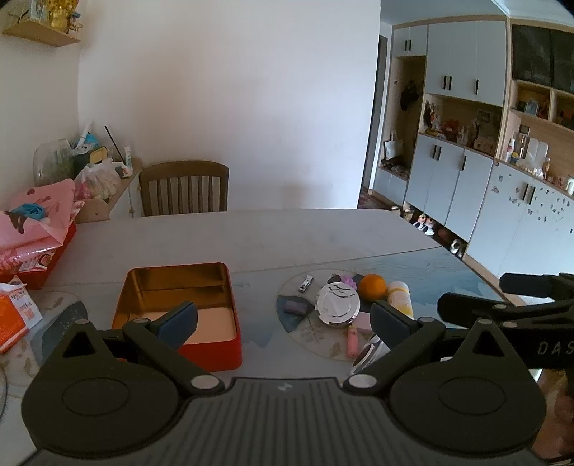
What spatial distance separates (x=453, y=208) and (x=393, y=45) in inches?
83.36

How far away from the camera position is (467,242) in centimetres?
204.0

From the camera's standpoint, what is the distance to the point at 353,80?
1305mm

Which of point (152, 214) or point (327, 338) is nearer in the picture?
point (327, 338)

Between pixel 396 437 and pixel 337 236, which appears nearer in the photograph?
pixel 396 437

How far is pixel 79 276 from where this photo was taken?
1.522ft

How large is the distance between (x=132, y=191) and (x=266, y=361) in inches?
38.76

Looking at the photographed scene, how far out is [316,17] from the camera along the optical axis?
1066mm

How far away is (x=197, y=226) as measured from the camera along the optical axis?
2.327 feet

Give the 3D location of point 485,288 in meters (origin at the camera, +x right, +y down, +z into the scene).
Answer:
(0.515, 0.128, 0.540)

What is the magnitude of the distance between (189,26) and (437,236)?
9.040ft

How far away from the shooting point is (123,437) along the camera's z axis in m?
0.035

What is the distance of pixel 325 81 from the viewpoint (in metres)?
1.272

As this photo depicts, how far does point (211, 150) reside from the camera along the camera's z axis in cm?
129.0

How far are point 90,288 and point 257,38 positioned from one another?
1.292 meters

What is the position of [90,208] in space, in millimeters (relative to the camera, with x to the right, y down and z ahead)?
(-597, -96, 668)

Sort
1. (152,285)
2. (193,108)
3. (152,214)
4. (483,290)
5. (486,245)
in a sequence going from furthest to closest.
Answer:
(486,245) > (152,214) > (193,108) > (483,290) > (152,285)

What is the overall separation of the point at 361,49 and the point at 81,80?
152.2 cm

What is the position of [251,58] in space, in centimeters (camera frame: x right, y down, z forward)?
(-16.3, -89.8, 111.1)

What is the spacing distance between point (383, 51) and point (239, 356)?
3.570 m

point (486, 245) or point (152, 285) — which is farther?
point (486, 245)

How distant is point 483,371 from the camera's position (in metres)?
0.051

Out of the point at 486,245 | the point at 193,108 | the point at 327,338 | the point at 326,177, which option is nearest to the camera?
the point at 327,338
